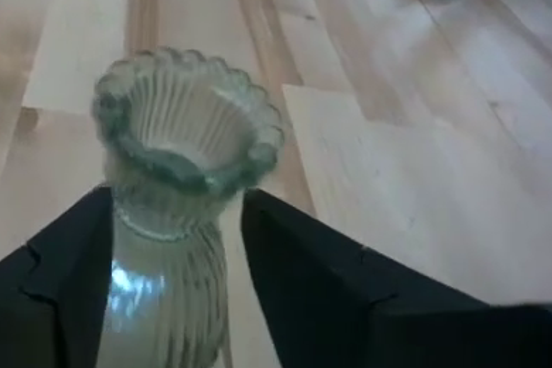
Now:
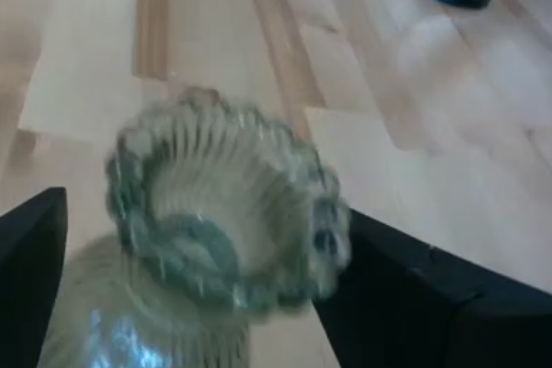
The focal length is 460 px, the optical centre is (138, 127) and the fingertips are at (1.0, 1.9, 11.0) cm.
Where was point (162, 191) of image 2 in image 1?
[140, 123]
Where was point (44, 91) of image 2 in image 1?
[45, 75]
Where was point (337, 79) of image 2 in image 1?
[314, 61]
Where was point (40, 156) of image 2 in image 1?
[43, 129]
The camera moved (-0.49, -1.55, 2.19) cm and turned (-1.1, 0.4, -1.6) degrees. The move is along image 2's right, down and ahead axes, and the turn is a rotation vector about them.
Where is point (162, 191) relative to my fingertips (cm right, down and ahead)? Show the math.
Match in image 1: (140, 123)
Lens distortion: small
With the camera's turn undone = (140, 123) rotated by (1.1, -0.4, 1.6) degrees = (137, 114)
Shift in y = 114 - 191 = -77 px
Pixels from centre = 114 - 127 = -13 px
Depth = (focal length · move down - pixels from centre · move ahead) / shift = (460 · (-1.55) - (-13) · 2.19) / (-77) = (-713 - (-28.47)) / (-77) = -684.53 / (-77) = 8.9 cm
Right of the camera = (x - centre x) · depth / focal length = (162 - 138) · 8.9 / 460 = 0.5 cm
Down from the camera = (y - centre y) · depth / focal length = (191 - 127) · 8.9 / 460 = 1.2 cm
Offset = (right, down, depth) - fingertips = (0.5, 1.2, 8.9) - (1.0, 1.9, 11.0) = (-0.5, -0.7, -2.1) cm
Is that point where the fingertips would close? maybe
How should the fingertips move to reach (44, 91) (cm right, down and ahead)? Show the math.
Match in image 1: (45, 75)
Lens distortion: small
With the camera's turn undone = (45, 75) rotated by (1.1, -0.4, 1.6) degrees = (43, 63)
Shift in y = 63 - 91 = -28 px
Pixels from centre = 63 - 127 = -64 px
Depth = (focal length · move down - pixels from centre · move ahead) / shift = (460 · (-1.55) - (-64) · 2.19) / (-28) = (-713 - (-140.16)) / (-28) = -572.84 / (-28) = 20.5 cm
Right of the camera = (x - centre x) · depth / focal length = (44 - 138) · 20.5 / 460 = -4.2 cm
Down from the camera = (y - centre y) · depth / focal length = (91 - 127) · 20.5 / 460 = -1.6 cm
Offset = (right, down, depth) - fingertips = (-4.2, -1.6, 20.5) - (1.0, 1.9, 11.0) = (-5.2, -3.5, 9.5) cm
Is that point where the fingertips would close? no
